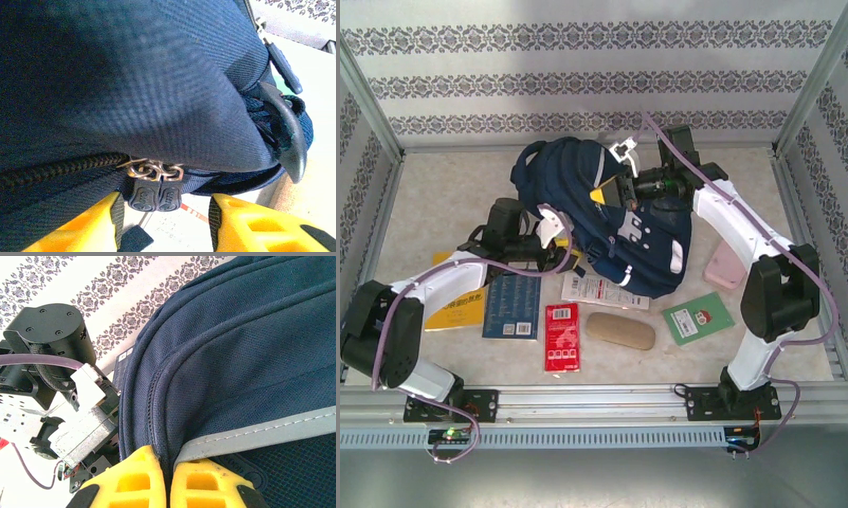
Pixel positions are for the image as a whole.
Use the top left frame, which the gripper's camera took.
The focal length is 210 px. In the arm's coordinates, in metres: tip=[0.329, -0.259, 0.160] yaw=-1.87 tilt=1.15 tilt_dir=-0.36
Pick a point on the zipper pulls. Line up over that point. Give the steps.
Zipper pulls: at (154, 193)
Going straight down, the gripper lands at: (163, 210)
Error right in the picture ~ -0.005 m
Error up in the picture ~ 0.006 m
Picture right, in the arm's axes = (cos(yaw), sin(yaw)) = (cos(-1.87), sin(-1.87)) = (-0.295, -0.956)
Picture up, in the arm's axes = (-sin(yaw), cos(yaw)) = (0.956, -0.295)
Move = error right * picture right + error up * picture up = -0.005 * (-0.295, -0.956) + 0.006 * (0.956, -0.295) = (0.007, 0.003) m
Goal = tip + move = (0.329, -0.259) + (0.007, 0.003) = (0.336, -0.256) m
Length of the move = sqrt(0.007**2 + 0.003**2) = 0.008 m
Already lined up (within 0.02 m)? 0.008 < 0.02, so yes
